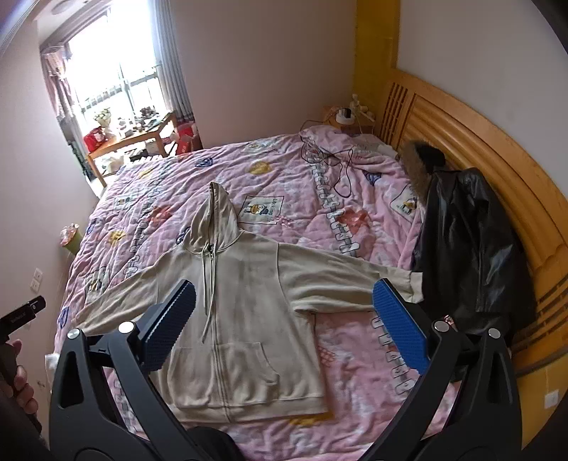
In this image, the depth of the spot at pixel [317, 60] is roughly 1.68 meters.
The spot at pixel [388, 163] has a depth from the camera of 1.11 meters.
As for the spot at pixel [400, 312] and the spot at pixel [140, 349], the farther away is the spot at pixel [400, 312].
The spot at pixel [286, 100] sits 1.97 meters from the camera.
